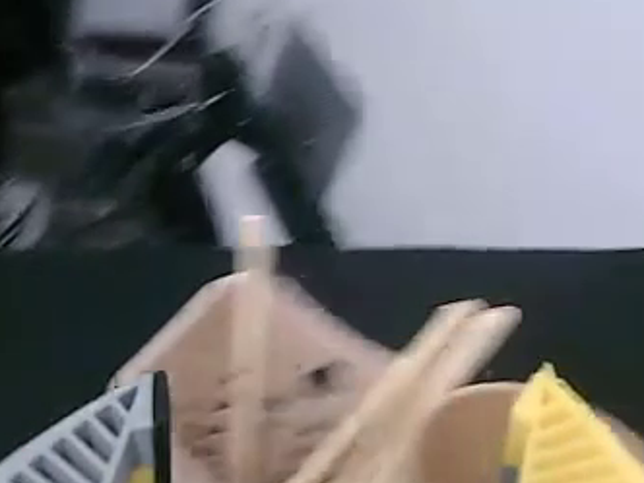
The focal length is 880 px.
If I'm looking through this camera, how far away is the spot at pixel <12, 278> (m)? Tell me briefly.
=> Roughly 0.441 metres from the viewpoint.
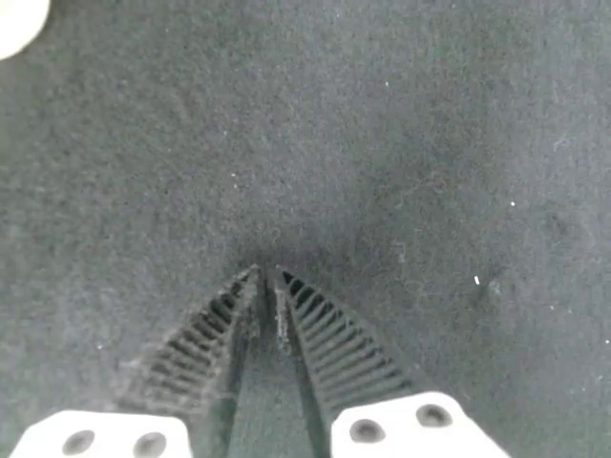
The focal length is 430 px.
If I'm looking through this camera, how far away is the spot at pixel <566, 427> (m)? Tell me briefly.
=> Roughly 0.159 metres from the viewpoint.
